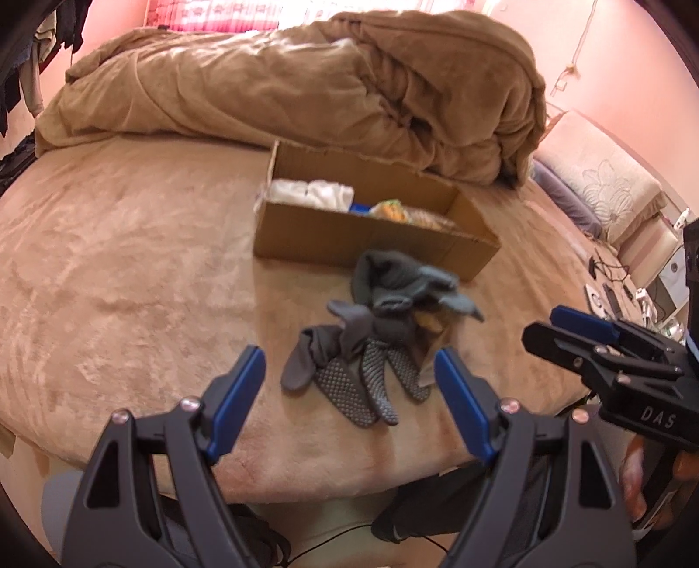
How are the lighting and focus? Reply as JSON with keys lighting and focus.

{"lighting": "bright window at the back, warm pinkish tint", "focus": "slightly soft"}

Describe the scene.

A bed with a tan cover has a thick brown duvet bunched across its far side. An open carton holding a few items sits on it, with a pile of dark grey gloves or similar fabric in front. Dark gripper parts with blue pads reach in from the bottom and right, and a pillow and small electronics are at the right.

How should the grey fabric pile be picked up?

Pinch one piece and lift gently.

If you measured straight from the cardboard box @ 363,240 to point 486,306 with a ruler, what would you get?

About 17.8 cm

